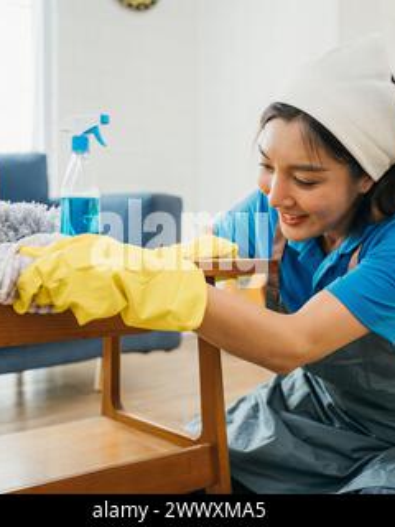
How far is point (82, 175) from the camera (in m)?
1.047
